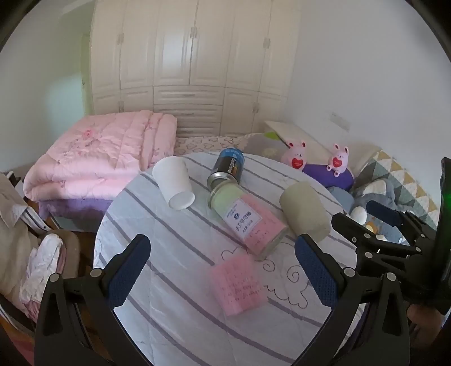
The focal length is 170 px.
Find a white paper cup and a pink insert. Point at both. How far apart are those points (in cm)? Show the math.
White paper cup: at (169, 172), depth ≈ 31.0 cm
Pink insert: at (237, 287), depth ≈ 16.8 cm
Offset across the image ≈ 17.8 cm
Depth offset = 31.0 - 16.8 = 14.2 cm
Distance = √(offset across the image² + depth offset²) = √(17.8² + 14.2²) = 22.8 cm
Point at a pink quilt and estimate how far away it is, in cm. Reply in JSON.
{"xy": [102, 151], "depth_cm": 74.4}
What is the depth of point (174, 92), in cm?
163.1
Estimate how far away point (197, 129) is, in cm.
195.2
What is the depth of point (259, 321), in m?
0.174
